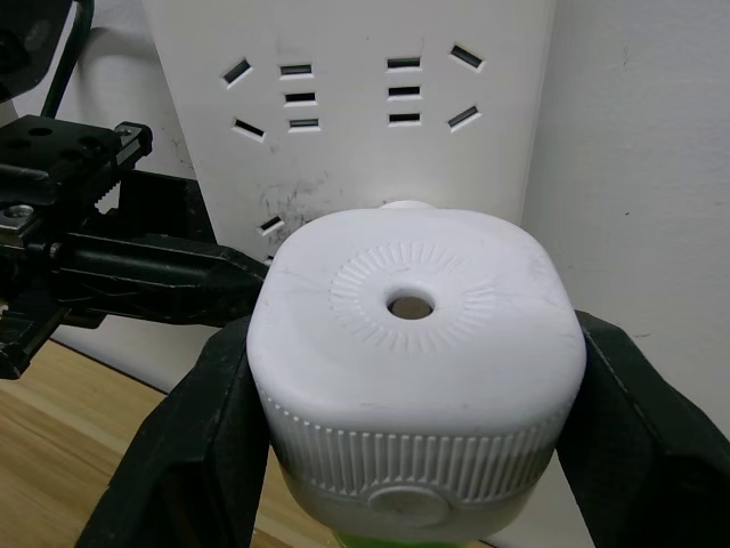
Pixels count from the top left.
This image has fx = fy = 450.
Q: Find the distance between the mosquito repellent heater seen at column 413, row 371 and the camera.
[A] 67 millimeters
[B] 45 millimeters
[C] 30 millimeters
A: A
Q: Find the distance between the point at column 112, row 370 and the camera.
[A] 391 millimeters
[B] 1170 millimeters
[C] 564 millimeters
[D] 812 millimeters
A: A
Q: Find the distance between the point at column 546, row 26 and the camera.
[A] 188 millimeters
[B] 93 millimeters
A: B
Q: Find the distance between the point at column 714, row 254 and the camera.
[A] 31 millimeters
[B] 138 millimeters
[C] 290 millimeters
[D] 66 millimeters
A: B
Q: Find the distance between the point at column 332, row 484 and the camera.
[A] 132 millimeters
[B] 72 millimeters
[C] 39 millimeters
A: B
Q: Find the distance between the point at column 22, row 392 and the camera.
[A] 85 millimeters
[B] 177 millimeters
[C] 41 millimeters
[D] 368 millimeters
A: D
